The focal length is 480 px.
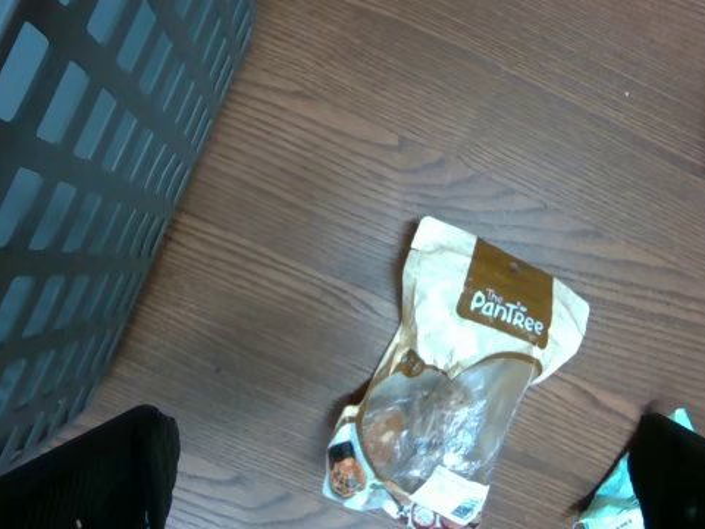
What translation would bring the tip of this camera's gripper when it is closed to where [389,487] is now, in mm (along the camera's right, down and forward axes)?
(18, 121, 234)

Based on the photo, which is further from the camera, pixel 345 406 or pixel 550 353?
pixel 345 406

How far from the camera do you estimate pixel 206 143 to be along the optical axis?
375 millimetres

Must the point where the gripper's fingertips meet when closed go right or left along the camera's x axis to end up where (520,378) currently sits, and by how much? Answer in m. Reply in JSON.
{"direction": "right", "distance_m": 0.109}

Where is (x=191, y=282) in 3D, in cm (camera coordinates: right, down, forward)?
(-11.9, 1.4, 36.9)

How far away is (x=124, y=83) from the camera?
20.2 centimetres

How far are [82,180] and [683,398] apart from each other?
1.474 feet

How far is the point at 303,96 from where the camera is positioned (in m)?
0.377

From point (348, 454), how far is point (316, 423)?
4.4 centimetres

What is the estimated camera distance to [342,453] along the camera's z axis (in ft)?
1.091

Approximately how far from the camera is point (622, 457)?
1.216 feet

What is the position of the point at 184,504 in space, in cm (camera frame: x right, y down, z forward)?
(-12.3, 17.7, 36.3)

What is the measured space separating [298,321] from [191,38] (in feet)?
0.663

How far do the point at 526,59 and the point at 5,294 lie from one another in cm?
38.2

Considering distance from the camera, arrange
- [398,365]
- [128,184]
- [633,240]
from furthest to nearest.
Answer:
[633,240] > [398,365] > [128,184]

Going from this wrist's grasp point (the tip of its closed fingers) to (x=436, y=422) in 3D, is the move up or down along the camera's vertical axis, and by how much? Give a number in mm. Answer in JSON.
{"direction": "down", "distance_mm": 76}

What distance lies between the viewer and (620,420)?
372mm

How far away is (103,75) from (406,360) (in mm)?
257

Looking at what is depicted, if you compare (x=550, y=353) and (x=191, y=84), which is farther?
(x=550, y=353)

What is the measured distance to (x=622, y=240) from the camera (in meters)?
0.379

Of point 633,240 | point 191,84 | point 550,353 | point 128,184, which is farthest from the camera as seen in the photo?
point 633,240

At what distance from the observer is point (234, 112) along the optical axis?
0.375 m

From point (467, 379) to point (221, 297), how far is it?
0.629 ft

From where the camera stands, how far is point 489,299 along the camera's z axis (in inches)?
12.76

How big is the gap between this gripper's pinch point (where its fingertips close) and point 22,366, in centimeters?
19.9

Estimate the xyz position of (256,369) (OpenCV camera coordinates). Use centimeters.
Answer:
(-7.1, 7.9, 36.7)

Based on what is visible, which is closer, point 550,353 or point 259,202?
point 550,353
